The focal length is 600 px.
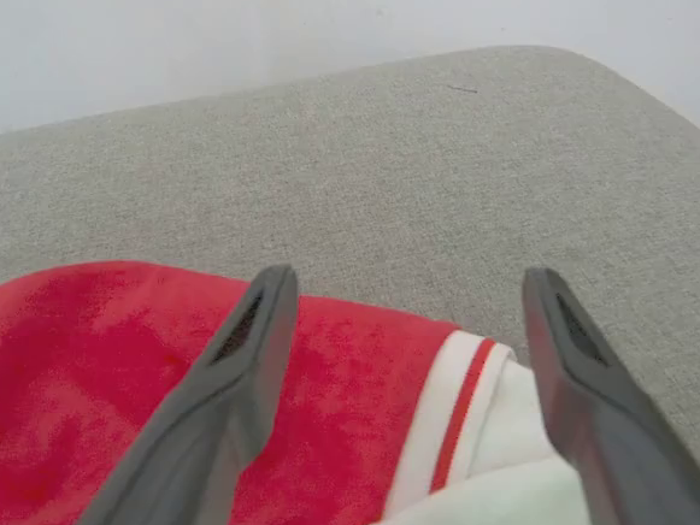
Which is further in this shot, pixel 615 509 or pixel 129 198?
pixel 129 198

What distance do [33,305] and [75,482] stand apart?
0.176 ft

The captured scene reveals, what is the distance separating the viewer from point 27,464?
165mm

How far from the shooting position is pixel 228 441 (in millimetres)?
83

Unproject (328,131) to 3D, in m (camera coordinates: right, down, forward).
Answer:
(-0.013, -0.073, 0.331)

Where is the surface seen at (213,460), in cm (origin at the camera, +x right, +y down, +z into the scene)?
(-1.7, 2.4, 7.8)

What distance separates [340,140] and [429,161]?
5.3 centimetres

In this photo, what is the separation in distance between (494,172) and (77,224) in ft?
0.638

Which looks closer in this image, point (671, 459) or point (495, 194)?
point (671, 459)

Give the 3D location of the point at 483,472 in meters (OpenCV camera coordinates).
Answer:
(0.031, 0.050, 0.143)

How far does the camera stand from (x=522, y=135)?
1.021 feet

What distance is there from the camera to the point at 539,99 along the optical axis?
34.6 centimetres

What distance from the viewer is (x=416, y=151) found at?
305mm

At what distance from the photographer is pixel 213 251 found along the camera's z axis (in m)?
0.254

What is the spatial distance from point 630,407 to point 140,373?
0.138 metres

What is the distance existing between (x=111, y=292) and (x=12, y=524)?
6.5cm

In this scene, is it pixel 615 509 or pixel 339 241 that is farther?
pixel 339 241

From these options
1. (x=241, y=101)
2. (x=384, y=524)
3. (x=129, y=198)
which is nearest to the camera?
(x=384, y=524)

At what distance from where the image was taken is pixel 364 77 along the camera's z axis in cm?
39.5

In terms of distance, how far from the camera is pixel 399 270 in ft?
0.772

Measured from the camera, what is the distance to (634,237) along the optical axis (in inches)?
9.51

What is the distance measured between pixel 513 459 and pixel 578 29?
0.518m

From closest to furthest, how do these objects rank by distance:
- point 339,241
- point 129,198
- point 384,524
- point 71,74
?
point 384,524
point 339,241
point 129,198
point 71,74
